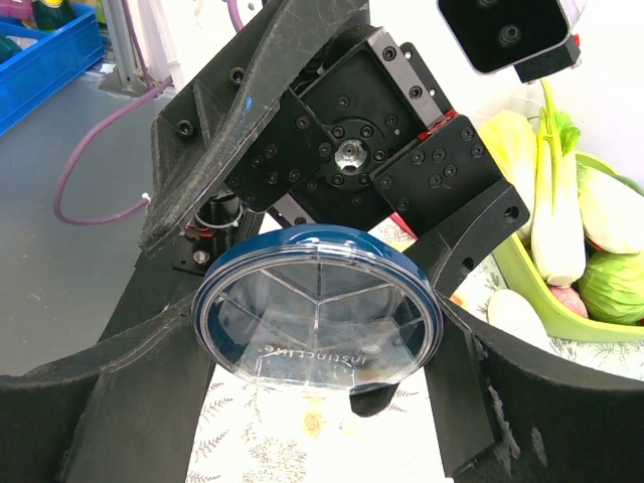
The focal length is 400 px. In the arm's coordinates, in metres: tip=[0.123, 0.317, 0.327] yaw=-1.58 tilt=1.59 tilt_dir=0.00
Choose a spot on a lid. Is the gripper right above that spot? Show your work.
Lid: pixel (312, 307)
Where the gripper would land: (265, 474)
Gap right in the picture ≈ -0.007 m (measured parallel to the ground, though from here the point appears right of the landing spot)
Gap up in the picture ≈ -0.025 m (measured parallel to the ground, though from here the point appears above the landing spot)
Picture right, in the arm's axes = (cos(yaw), sin(yaw)) = (cos(-1.58), sin(-1.58)) = (-0.009, -1.000)
Picture up, in the arm's axes = (-sin(yaw), cos(yaw)) = (1.000, -0.009)
Move = gap right × picture right + gap up × picture up = -0.007 × (-0.009, -1.000) + (-0.025) × (1.000, -0.009) = (-0.025, 0.007) m
Goal = tip + move = (0.123, 0.317) + (-0.025, 0.007) = (0.098, 0.324) m
Length of the move = √((-0.025)² + 0.007²) = 0.026 m
Lined up (within 0.02 m)? 0.026 ≥ 0.02, so no
